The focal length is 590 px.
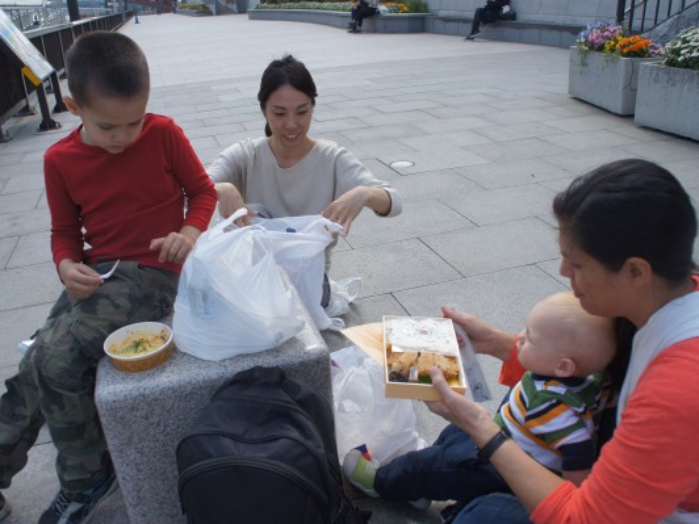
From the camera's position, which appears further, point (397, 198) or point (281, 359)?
point (397, 198)

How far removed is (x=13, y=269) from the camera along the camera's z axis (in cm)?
415

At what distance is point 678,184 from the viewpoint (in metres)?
1.24

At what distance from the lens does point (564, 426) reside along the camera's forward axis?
1614 mm

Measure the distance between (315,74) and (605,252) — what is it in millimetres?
11671

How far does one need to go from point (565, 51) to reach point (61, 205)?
542 inches

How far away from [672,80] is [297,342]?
20.1 feet

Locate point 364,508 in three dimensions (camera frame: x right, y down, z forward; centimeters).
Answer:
(5, 88, 213)

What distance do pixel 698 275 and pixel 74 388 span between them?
179 cm

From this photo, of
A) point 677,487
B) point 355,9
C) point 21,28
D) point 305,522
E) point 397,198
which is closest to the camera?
point 677,487

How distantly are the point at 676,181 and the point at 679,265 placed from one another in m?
0.18

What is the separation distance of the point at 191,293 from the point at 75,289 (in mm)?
446

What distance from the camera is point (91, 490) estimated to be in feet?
6.61

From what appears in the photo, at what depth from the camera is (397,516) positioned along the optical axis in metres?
2.09

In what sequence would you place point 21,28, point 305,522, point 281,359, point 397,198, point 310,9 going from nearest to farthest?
1. point 305,522
2. point 281,359
3. point 397,198
4. point 21,28
5. point 310,9

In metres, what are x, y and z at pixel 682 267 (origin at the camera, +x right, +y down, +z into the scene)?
(0.70, 0.01, 1.26)

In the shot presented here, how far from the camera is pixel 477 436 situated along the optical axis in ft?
5.01

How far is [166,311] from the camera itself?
2.16 metres

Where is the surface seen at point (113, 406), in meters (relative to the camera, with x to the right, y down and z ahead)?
(-0.68, 0.42, 1.71)

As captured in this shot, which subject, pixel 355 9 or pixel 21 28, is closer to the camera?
pixel 21 28

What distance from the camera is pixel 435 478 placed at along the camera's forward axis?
196cm

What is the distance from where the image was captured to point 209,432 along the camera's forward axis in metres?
1.52
